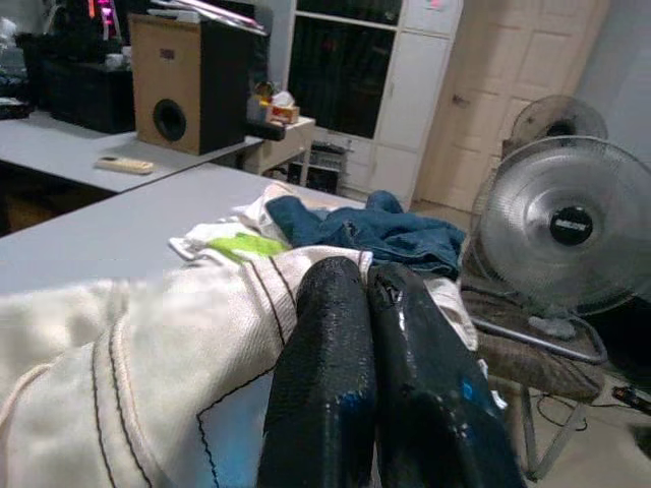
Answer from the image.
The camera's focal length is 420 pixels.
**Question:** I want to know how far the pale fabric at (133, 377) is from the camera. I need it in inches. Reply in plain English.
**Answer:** Relative to the camera, the pale fabric at (133, 377) sits at a depth of 4.0 inches.

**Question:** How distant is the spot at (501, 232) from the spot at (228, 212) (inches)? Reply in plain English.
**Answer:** The spot at (228, 212) and the spot at (501, 232) are 28.9 inches apart.

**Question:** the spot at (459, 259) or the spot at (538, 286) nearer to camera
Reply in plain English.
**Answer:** Weighing the spot at (459, 259) against the spot at (538, 286) for camera distance, the nearer is the spot at (459, 259).

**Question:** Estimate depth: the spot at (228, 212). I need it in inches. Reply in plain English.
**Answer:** The estimated depth of the spot at (228, 212) from the camera is 33.6 inches.

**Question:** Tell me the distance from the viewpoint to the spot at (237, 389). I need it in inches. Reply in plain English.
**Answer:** The spot at (237, 389) has a depth from the camera of 3.9 inches.

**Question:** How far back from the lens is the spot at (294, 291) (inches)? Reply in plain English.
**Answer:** The spot at (294, 291) has a depth from the camera of 4.1 inches.

